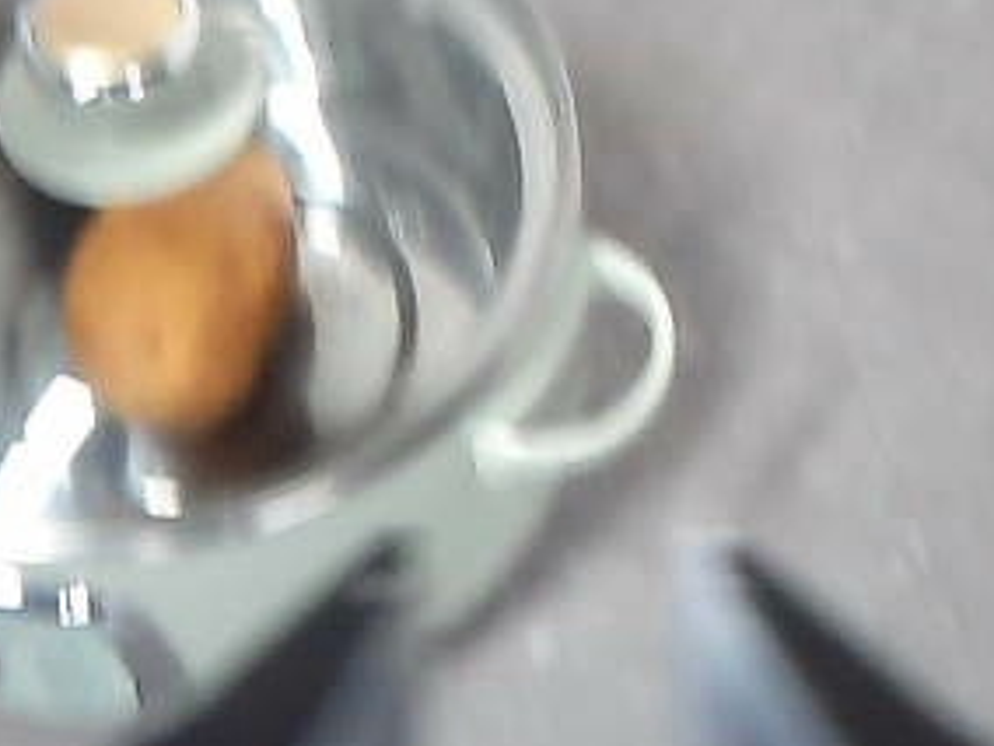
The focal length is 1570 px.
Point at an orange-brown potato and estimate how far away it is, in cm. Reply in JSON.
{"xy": [187, 281], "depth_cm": 46.3}
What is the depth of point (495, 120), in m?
0.484
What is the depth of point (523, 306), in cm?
42.3
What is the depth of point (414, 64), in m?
0.512
